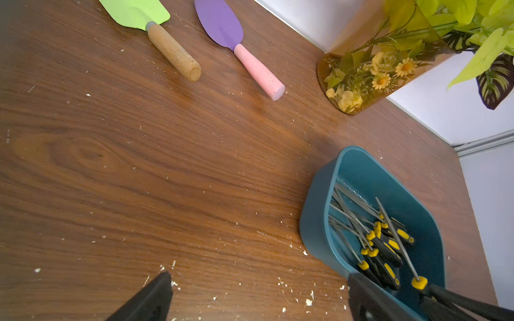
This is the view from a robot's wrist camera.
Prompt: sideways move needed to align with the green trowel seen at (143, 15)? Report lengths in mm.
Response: Just about 152 mm to the left.

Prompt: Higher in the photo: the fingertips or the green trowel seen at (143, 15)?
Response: The green trowel seen at (143, 15) is higher in the photo.

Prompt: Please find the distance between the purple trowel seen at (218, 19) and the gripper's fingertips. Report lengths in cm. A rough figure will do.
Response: 36 cm from the fingertips.

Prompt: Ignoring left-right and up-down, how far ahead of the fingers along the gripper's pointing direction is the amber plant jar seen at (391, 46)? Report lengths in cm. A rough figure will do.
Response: Something like 27 cm.

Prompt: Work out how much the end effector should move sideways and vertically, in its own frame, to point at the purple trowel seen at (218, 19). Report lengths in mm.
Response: Move the gripper 63 mm to the left and 167 mm up.

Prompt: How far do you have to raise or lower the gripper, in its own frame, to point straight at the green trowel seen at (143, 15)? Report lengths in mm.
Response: The TCP, moving up or down in the end effector's frame to center on the green trowel seen at (143, 15), needs to go 157 mm up.

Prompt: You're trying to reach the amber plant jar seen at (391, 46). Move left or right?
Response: Right.

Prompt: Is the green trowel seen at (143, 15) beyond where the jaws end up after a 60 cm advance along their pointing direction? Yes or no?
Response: No.

